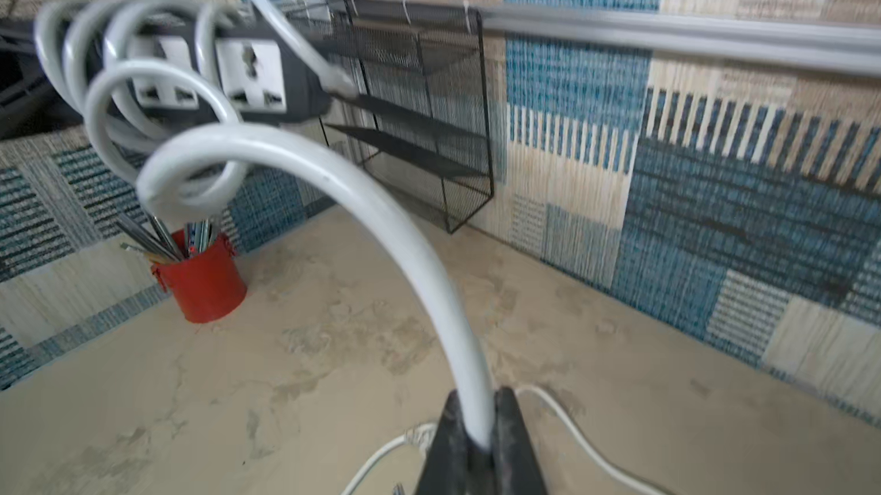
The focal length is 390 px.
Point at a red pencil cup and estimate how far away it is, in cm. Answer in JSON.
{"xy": [206, 285], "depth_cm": 59.3}
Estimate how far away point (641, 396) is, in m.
0.486
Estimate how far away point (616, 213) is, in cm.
58.1
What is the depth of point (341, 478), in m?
0.429
